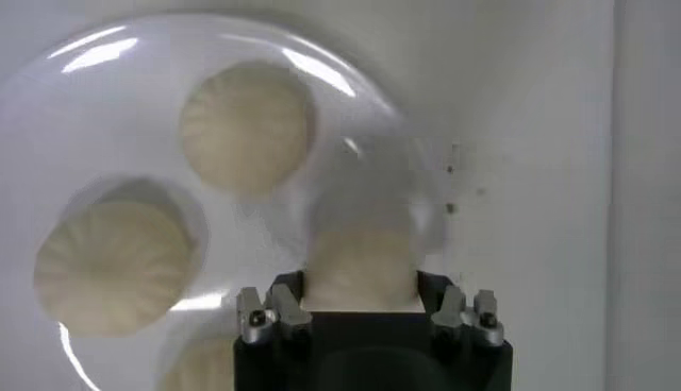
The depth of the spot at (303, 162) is 26.5 centimeters.
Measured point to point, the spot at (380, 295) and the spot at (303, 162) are 11.5 centimeters apart.
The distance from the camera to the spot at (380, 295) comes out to 21.2 centimeters.
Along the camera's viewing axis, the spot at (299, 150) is 26.2 centimeters out.
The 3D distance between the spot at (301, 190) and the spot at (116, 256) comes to 13.3 centimeters.
